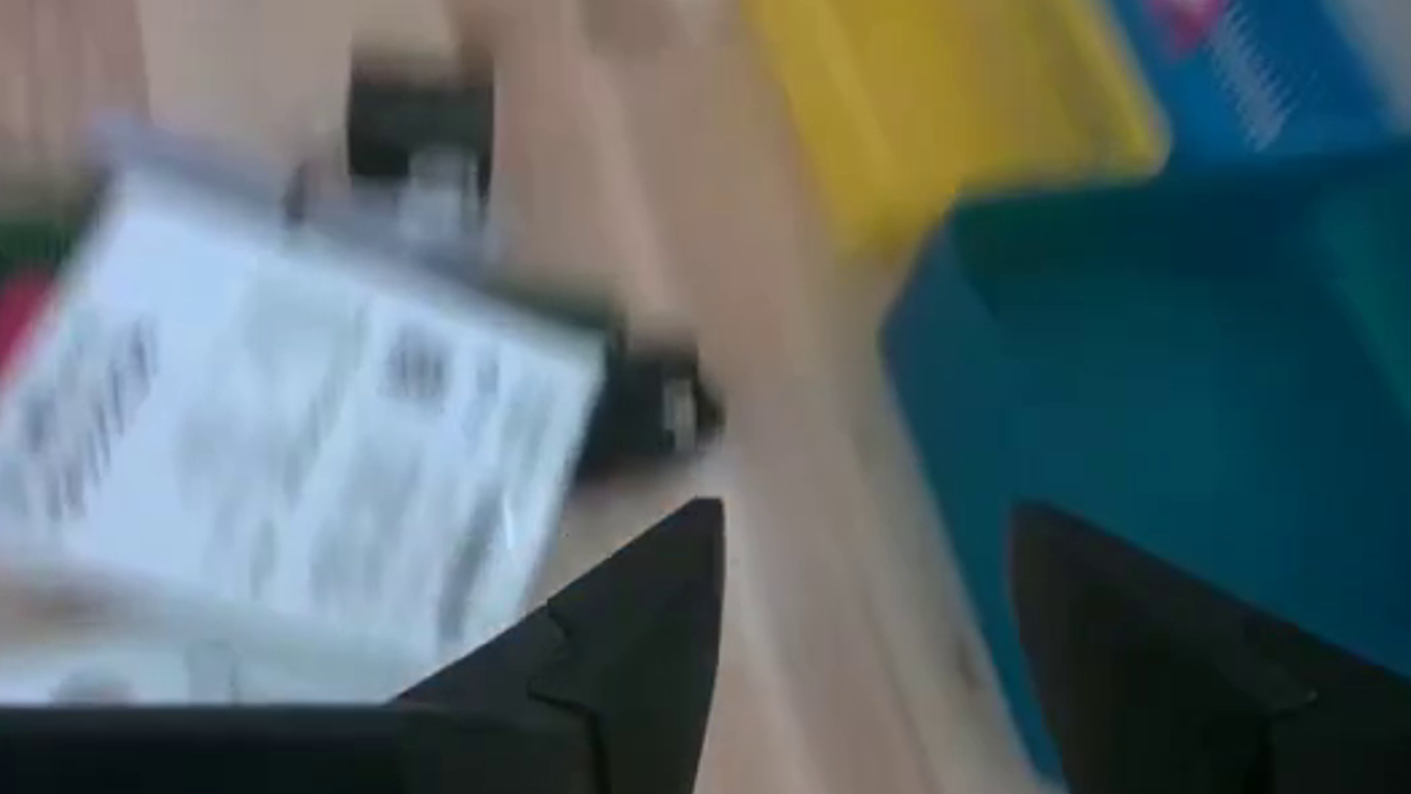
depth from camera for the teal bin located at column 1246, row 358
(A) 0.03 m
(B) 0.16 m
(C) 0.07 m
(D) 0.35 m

D

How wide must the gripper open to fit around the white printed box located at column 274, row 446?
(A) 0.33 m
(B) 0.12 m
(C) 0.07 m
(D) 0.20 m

B

